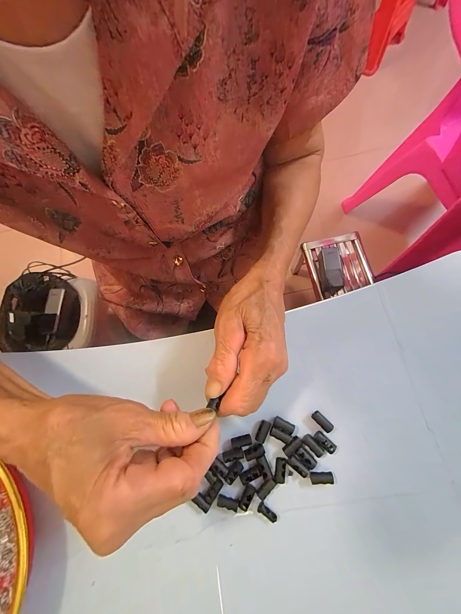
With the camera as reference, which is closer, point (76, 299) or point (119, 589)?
point (119, 589)

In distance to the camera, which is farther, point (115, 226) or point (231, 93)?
point (115, 226)

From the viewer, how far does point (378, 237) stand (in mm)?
1018

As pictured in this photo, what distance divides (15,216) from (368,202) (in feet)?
4.024

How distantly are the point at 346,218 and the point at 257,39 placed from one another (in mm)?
1128

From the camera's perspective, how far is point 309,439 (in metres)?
0.204

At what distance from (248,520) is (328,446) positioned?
0.304 feet

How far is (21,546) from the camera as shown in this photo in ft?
0.609

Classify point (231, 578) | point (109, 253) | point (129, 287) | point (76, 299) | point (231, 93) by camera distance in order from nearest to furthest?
point (231, 93)
point (231, 578)
point (109, 253)
point (129, 287)
point (76, 299)

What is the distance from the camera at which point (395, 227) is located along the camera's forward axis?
0.972 metres

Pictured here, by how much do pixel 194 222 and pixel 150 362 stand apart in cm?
14.9

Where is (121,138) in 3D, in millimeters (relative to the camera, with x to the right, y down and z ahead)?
(-69, -107, 149)

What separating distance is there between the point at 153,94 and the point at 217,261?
9.26 inches

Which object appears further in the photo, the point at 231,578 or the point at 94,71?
the point at 231,578

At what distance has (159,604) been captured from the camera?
0.192 metres

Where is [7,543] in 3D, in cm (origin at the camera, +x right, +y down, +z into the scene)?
(-19.3, 20.5, 20.3)

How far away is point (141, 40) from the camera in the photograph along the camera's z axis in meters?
0.110

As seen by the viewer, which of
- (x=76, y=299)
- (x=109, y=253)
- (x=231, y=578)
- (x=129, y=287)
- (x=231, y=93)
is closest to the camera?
(x=231, y=93)

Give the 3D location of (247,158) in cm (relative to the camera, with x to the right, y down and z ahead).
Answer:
(1.4, -12.0, 19.0)

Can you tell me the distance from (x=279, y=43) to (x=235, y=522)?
0.347 meters

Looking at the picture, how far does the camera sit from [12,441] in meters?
0.130

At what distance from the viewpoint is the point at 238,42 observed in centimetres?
14.0

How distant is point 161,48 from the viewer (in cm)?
11.3
